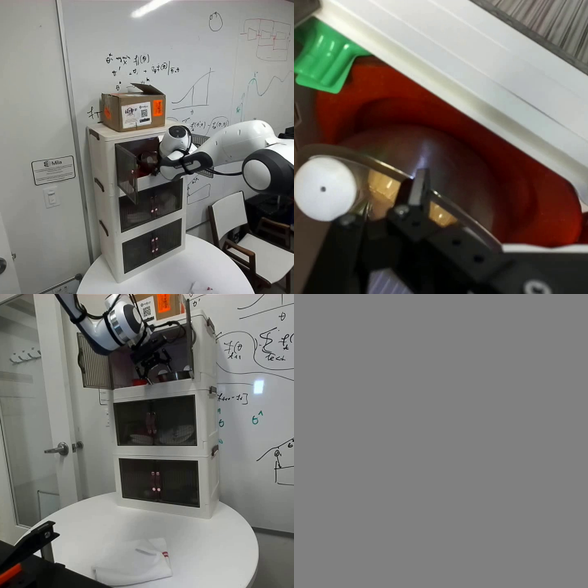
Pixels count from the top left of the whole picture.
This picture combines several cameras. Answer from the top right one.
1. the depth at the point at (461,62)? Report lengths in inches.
The camera is 6.3 inches from the point at (461,62).
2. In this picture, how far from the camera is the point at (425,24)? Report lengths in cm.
Roughly 16.7 centimetres from the viewpoint.
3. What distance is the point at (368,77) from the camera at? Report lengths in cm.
Its depth is about 21.0 centimetres.
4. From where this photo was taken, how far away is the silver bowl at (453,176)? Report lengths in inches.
It's roughly 8.2 inches from the lens.
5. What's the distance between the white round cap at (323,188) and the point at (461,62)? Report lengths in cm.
Looks like 12.8 centimetres.
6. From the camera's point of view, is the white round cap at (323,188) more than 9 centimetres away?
yes
